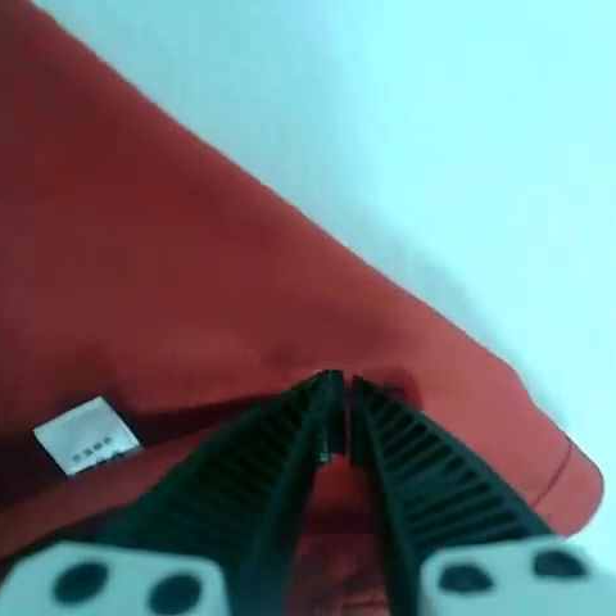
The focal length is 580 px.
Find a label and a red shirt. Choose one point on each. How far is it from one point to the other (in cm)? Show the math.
Label: pixel (85, 435), depth ≈ 13.4 cm
Red shirt: pixel (145, 257), depth ≈ 13.1 cm
Gap across the image ≈ 4.3 cm
Depth gap = 13.4 - 13.1 = 0.3 cm
Straight-line distance = √(gap across the image² + depth gap²) = √(4.3² + 0.3²) = 4.3 cm
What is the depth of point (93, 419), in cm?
13.4
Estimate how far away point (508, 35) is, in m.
0.136
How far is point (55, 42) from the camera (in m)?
0.124
